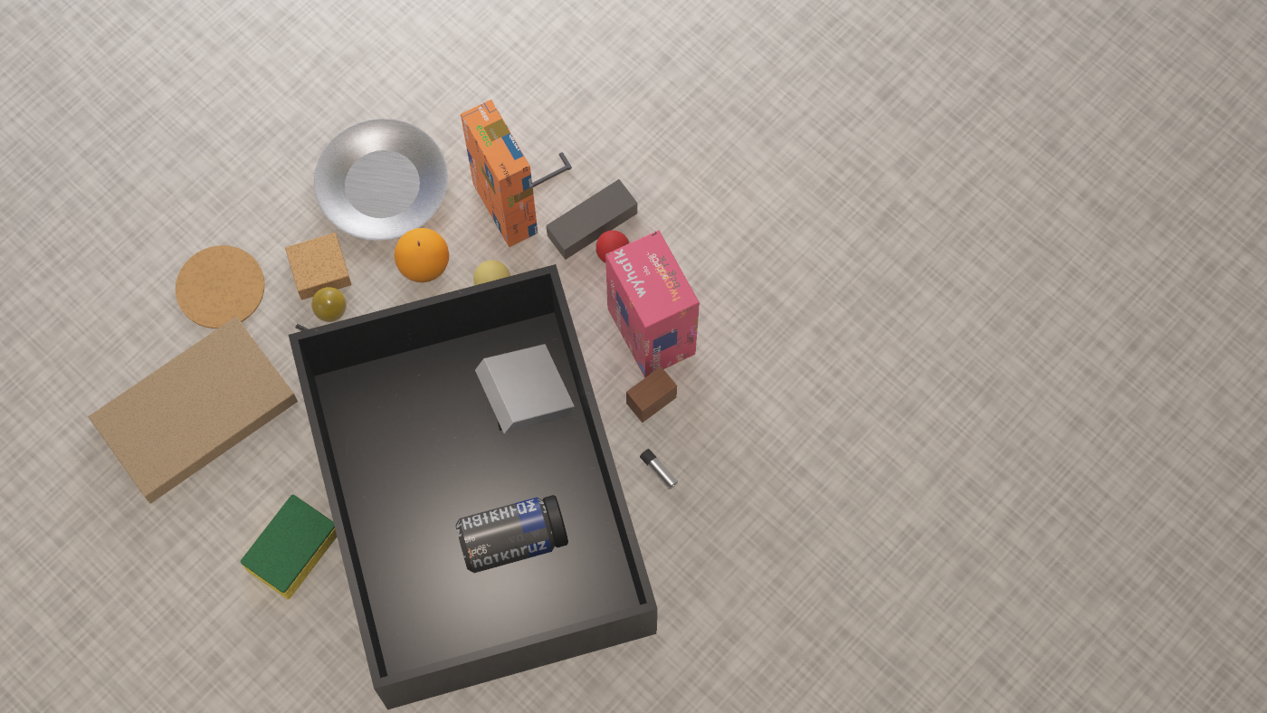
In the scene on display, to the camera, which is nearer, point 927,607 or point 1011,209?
point 927,607

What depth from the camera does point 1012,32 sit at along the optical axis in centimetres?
242.7

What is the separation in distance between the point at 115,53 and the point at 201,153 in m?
0.175

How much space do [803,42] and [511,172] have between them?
18.18 inches

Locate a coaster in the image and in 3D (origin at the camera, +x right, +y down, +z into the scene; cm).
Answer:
[219,286], at (-47.8, -8.1, 231.0)

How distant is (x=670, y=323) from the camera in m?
2.148

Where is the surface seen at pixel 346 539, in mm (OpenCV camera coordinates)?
(-299, 191, 2086)

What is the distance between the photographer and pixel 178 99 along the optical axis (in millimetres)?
2397

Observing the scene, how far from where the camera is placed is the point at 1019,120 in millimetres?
2386

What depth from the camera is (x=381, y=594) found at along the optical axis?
2.186 metres

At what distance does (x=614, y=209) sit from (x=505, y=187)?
17.7cm

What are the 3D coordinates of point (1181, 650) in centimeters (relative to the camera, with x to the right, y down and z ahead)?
(59.3, 31.8, 216.6)

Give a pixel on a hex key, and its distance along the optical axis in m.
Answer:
(555, 173), 2.357 m

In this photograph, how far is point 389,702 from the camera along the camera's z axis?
6.936 feet

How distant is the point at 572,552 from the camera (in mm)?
2202

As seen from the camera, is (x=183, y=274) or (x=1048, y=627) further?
(x=183, y=274)

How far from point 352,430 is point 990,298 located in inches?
29.32

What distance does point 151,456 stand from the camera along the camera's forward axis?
2214 mm

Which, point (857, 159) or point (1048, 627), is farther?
point (857, 159)
